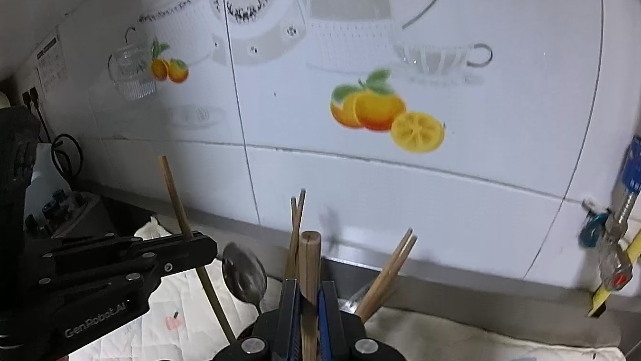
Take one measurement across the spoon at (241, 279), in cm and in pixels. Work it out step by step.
True span ≈ 4.2 cm
Edge pixels: (232, 295), (257, 257)
Span in the image = √((257 − 232)² + (295 − 257)²) = 45 px
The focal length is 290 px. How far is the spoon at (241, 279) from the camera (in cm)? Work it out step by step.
Depth = focal length × true span / span in the image = 290 × 4.2 / 45 = 27.1 cm
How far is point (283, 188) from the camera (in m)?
0.32
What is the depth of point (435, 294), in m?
0.29
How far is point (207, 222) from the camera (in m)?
0.39
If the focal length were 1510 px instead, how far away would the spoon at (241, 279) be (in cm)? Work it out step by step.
Depth = focal length × true span / span in the image = 1510 × 4.2 / 45 = 140.9 cm
